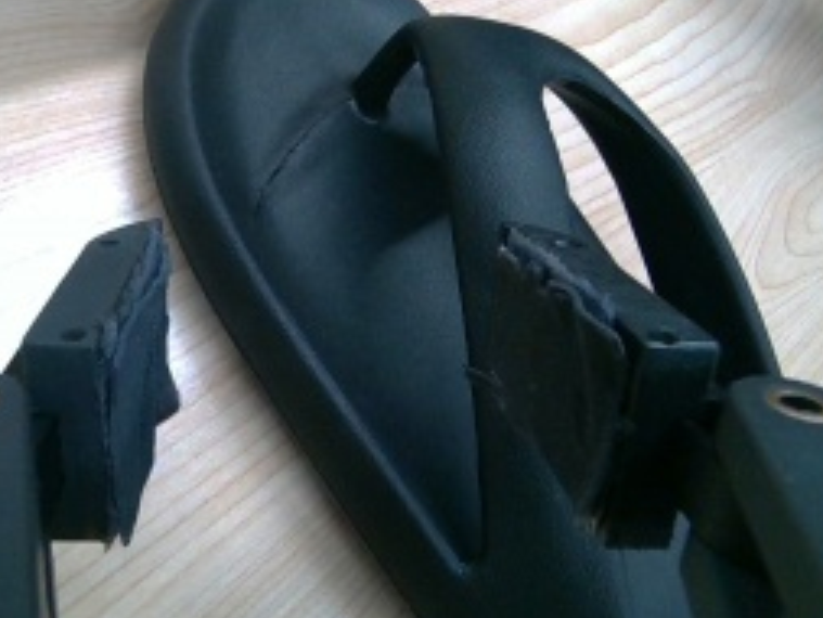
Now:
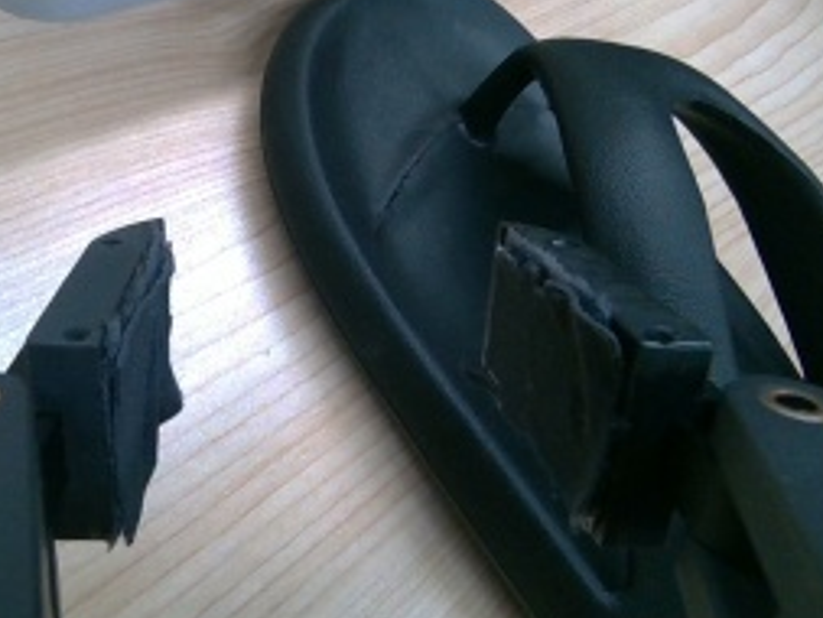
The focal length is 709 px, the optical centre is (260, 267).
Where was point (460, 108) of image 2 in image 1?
[351, 85]
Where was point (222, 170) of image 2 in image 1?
[107, 142]
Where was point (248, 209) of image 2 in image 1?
[129, 183]
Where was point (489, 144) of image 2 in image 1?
[380, 121]
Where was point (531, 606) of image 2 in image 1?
[393, 578]
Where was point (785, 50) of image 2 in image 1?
[691, 40]
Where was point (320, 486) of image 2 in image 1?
[189, 461]
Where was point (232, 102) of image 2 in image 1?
[120, 73]
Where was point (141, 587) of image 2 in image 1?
out of view
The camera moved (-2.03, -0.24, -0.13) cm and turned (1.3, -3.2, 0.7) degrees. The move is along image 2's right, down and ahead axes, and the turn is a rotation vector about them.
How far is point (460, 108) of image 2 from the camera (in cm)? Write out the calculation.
Same point in image 1: (351, 85)
Lens distortion: small
With the camera's turn undone = (351, 85) rotated by (-1.3, 3.2, -0.7) degrees = (389, 99)
Disparity in x = 389 - 460 = -71 px
Pixels from centre = 389 - 260 = 129 px
Depth = (focal length × move right - pixels from centre × move ahead) / disparity = (709 × (-2.03) - 129 × (-0.13)) / (-71) = (-1439.27 - (-16.77)) / (-71) = -1422.5 / (-71) = 20.0 cm
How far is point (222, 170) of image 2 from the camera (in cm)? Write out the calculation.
Same point in image 1: (107, 142)
Lens distortion: small
With the camera's turn undone = (107, 142) rotated by (-1.3, 3.2, -0.7) degrees = (147, 161)
Disparity in x = 147 - 222 = -75 px
Pixels from centre = 147 - 260 = -113 px
Depth = (focal length × move right - pixels from centre × move ahead) / disparity = (709 × (-2.03) - (-113) × (-0.13)) / (-75) = (-1439.27 - 14.69) / (-75) = -1453.96 / (-75) = 19.4 cm
